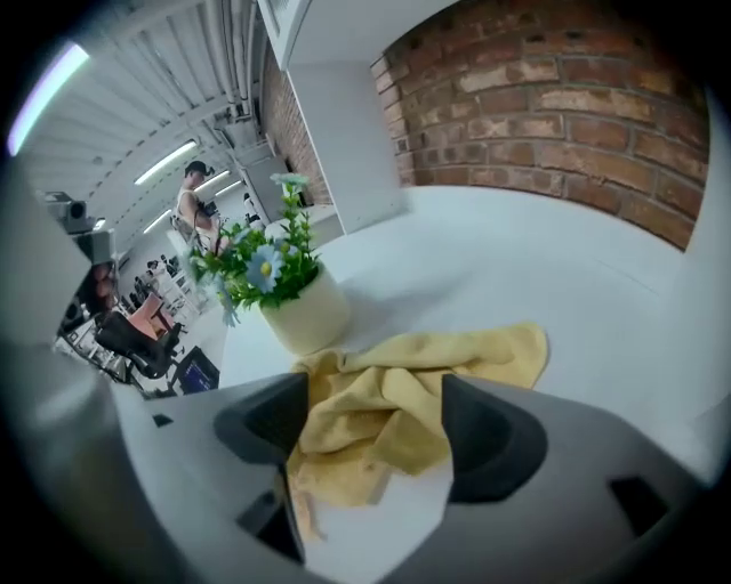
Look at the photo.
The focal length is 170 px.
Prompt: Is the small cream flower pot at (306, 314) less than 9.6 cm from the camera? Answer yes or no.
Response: no

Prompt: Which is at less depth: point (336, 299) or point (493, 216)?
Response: point (336, 299)

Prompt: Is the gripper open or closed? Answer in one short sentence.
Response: The gripper is open.

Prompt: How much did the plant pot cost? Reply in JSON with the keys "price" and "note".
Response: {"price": null, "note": "The photo doesn't show what the plant pot cost, so I can't tell."}

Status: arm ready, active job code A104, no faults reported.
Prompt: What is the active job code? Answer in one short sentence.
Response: The active job code is A104.

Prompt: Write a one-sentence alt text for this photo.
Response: A robot gripper's view of a yellow cloth and a potted plant with pale blue flowers on a white surface, with a brick wall behind.

